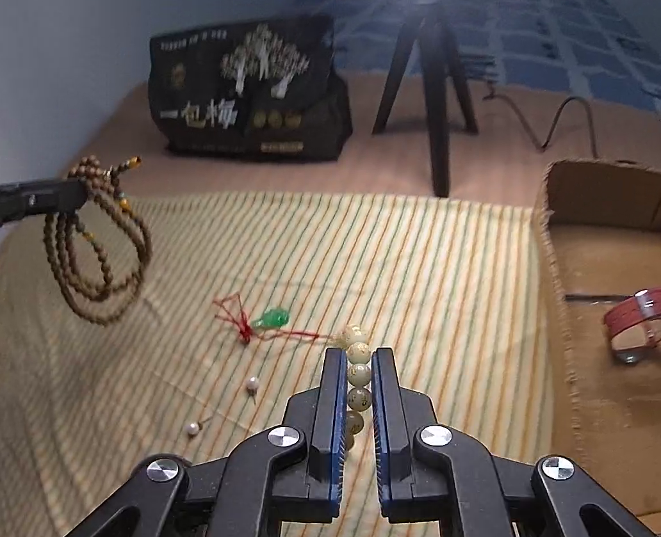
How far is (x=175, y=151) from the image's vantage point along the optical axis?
464mm

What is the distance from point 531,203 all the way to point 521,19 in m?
0.687

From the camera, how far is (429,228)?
0.319m

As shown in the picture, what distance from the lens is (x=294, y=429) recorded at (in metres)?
0.080

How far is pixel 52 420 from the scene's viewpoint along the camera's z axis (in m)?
0.256

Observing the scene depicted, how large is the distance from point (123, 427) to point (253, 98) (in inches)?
12.94

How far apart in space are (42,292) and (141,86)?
1.477 feet

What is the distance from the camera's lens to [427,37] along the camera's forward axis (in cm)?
28.4

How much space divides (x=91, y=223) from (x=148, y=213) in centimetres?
8.5

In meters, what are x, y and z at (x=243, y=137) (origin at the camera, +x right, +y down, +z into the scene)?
(-0.096, -0.141, 0.405)

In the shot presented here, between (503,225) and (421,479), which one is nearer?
(421,479)

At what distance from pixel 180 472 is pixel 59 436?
287 mm

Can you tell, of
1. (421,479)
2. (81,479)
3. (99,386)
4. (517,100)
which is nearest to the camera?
(421,479)

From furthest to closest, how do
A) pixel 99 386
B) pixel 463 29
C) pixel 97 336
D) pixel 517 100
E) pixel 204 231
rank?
pixel 463 29 > pixel 517 100 > pixel 204 231 > pixel 97 336 > pixel 99 386

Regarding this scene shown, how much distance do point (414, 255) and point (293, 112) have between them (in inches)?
7.40

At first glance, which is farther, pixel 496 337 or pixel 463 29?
pixel 463 29

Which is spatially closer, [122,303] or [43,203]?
[43,203]

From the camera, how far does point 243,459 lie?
2.81 inches

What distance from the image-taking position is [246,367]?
26.7 cm

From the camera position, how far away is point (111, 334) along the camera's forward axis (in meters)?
0.303

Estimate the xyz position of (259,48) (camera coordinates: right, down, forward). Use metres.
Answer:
(-0.076, -0.221, 0.350)

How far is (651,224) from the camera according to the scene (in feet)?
0.871

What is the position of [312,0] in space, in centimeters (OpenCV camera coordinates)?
(-6.5, -77.7, 95.4)
